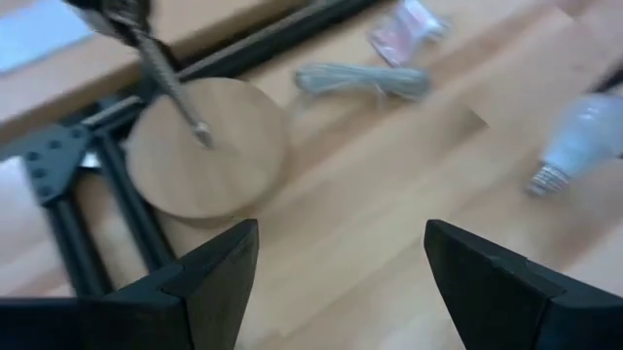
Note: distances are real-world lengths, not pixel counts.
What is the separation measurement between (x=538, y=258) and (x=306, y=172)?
0.223 metres

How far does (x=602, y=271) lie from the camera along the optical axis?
0.272 m

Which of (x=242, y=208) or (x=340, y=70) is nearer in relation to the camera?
(x=242, y=208)

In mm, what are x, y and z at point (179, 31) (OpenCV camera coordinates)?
(-156, -170, 363)

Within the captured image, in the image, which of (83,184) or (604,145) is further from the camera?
(83,184)

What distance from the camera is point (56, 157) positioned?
0.290 m

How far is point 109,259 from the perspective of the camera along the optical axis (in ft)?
0.897

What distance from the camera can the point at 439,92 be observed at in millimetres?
339

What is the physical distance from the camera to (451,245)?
0.089 meters

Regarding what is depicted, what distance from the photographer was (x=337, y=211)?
0.294 metres

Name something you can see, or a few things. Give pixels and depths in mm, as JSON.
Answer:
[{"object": "dark rod", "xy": [166, 67], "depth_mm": 187}, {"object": "small red packet", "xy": [409, 27], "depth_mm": 337}]

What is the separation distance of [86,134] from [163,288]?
0.310 m

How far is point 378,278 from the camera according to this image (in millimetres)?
273

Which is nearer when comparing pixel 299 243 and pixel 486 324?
pixel 486 324

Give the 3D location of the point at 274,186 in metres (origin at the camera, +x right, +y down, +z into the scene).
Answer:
(-0.035, 0.007, 0.278)

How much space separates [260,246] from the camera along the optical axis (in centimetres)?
28.4

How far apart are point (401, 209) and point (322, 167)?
0.085 metres

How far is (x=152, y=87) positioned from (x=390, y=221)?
264 mm
